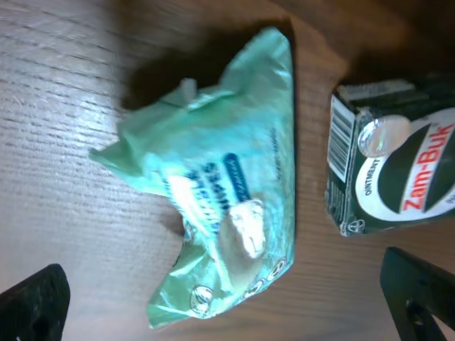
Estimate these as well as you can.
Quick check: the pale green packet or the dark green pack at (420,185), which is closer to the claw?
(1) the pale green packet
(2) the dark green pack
1
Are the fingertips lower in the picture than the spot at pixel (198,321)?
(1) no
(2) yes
1
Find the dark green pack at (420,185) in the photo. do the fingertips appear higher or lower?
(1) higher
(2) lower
2
